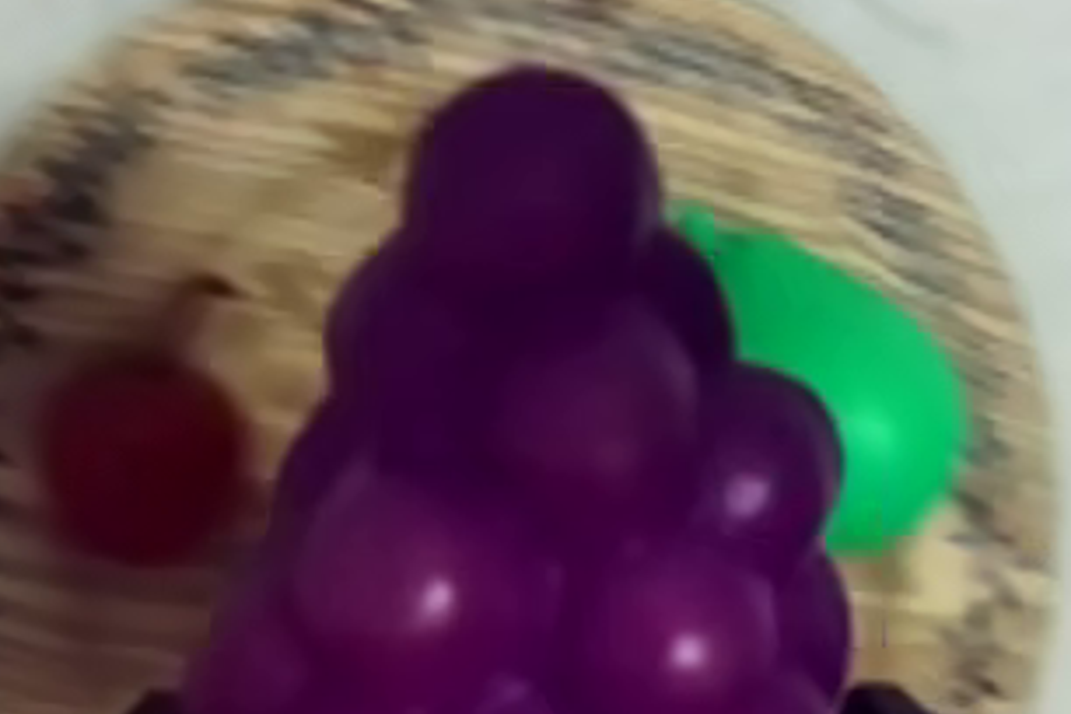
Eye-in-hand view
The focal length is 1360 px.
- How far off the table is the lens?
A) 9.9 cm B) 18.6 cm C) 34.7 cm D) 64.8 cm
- C
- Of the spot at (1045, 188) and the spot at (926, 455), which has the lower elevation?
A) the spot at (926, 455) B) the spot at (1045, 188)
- B
